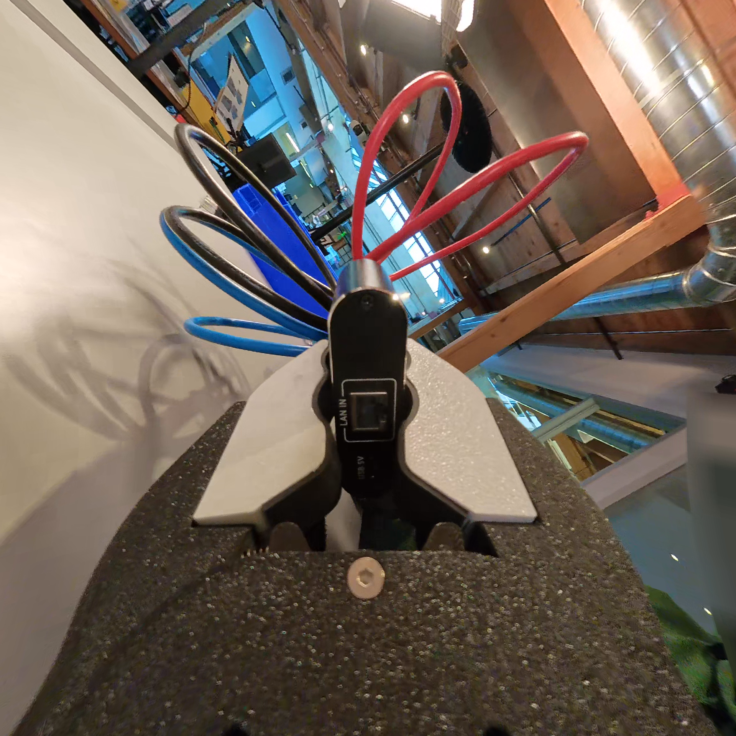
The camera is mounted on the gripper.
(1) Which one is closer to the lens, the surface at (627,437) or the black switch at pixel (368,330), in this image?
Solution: The black switch at pixel (368,330)
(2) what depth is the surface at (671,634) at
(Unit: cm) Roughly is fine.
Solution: Roughly 30 centimetres
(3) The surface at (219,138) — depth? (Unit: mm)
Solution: Roughly 2045 millimetres
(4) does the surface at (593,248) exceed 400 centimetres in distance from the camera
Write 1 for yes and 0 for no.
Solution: 0
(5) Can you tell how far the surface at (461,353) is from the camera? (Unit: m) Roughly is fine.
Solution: Roughly 1.87 metres
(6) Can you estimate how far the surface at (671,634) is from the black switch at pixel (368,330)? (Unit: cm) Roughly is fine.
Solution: Roughly 45 centimetres
